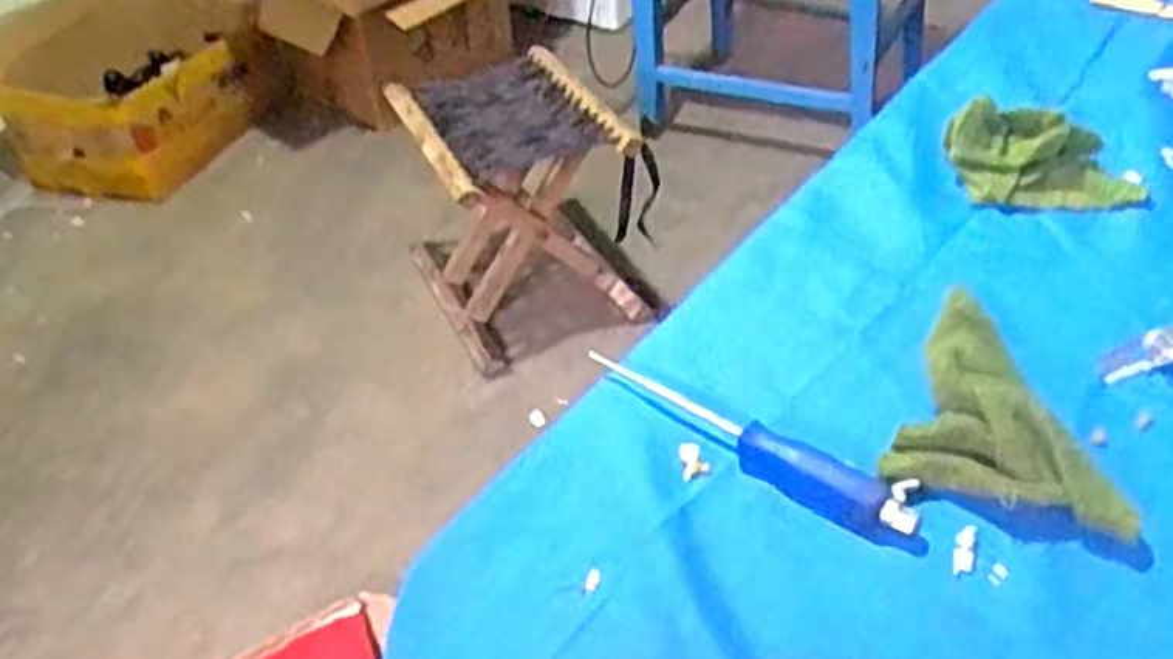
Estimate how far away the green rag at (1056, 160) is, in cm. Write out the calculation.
Edges: (949, 163), (1147, 190)
Actual size across the line of sight ~ 12.4 cm
Apparent size = sqrt((1147 - 949)**2 + (190 - 163)**2) = 200 px
Focal length ~ 1090 px
Distance from the camera = focal length * actual size / apparent size = 1090 * 12.4 / 200 = 67.6 cm
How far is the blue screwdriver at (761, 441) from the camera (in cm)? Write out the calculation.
Edges: (590, 351), (913, 536)
Actual size across the line of sight ~ 18.0 cm
Apparent size = sqrt((913 - 590)**2 + (536 - 351)**2) = 372 px
Distance from the camera = focal length * actual size / apparent size = 1090 * 18.0 / 372 = 52.7 cm
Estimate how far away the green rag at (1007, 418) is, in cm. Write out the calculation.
Edges: (879, 457), (1140, 527)
Actual size across the line of sight ~ 13.0 cm
Apparent size = sqrt((1140 - 879)**2 + (527 - 457)**2) = 270 px
Distance from the camera = focal length * actual size / apparent size = 1090 * 13.0 / 270 = 52.5 cm
